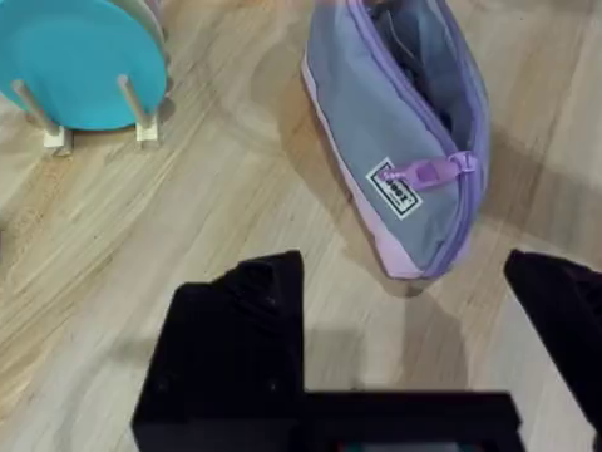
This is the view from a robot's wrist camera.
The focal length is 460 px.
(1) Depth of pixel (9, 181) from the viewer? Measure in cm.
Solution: The camera sees pixel (9, 181) at a depth of 34.6 cm.
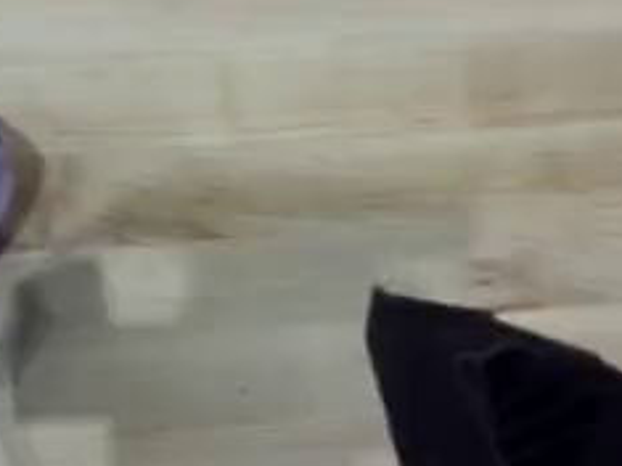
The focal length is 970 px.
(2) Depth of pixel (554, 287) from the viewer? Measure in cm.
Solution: The camera sees pixel (554, 287) at a depth of 50.3 cm.
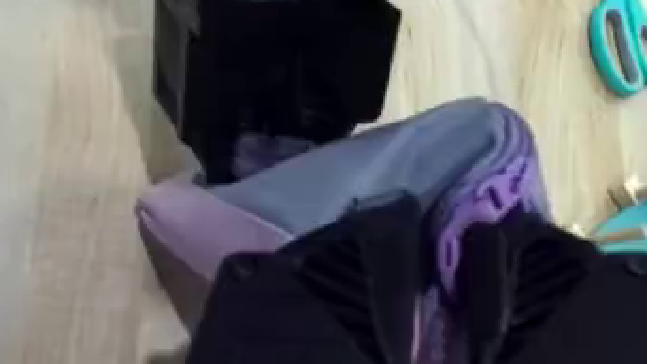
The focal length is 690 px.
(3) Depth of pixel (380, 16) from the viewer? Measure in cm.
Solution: The camera sees pixel (380, 16) at a depth of 26.0 cm.
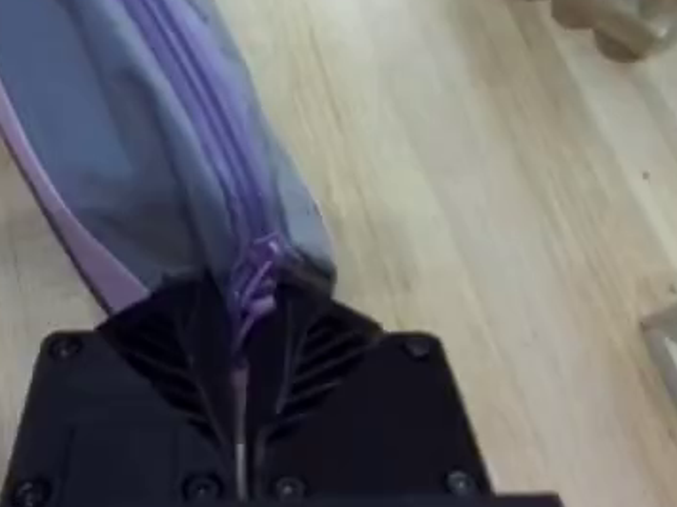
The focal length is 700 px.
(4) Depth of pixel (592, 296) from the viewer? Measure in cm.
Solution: The camera sees pixel (592, 296) at a depth of 29.9 cm.
